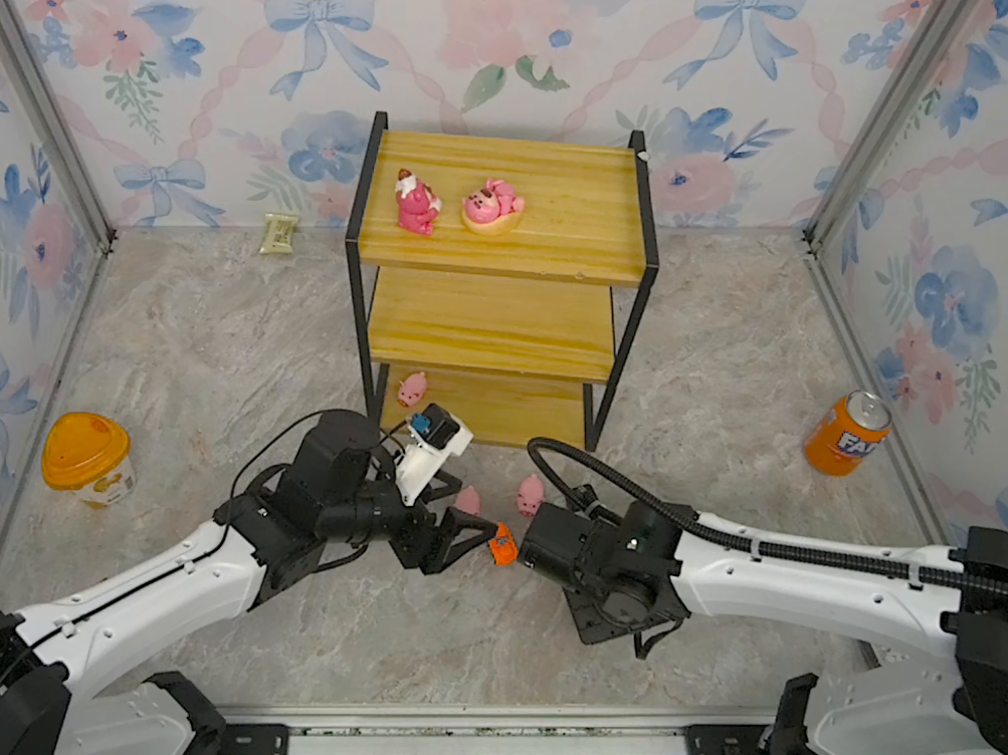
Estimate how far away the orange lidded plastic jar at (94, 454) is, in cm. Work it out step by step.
Edges: (75, 491), (112, 418)
Physical span: about 8.9 cm
Span in pixels = sqrt((112 - 75)^2 + (491 - 418)^2) = 82 px
Focal length: about 750 px
Distance = focal length * physical span / span in pixels = 750 * 8.9 / 82 = 81.4 cm
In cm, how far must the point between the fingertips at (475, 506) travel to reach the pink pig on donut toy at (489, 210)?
30.9
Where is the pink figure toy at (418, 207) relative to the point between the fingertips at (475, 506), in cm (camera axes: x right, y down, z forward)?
-6.0, -30.4, -6.9
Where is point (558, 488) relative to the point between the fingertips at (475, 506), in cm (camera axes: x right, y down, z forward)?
8.3, -2.3, -1.9
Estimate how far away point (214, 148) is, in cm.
112.8
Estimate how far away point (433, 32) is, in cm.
99.5
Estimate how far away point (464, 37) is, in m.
0.999
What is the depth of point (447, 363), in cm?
85.9
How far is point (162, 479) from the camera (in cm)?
95.7
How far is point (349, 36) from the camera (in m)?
0.999
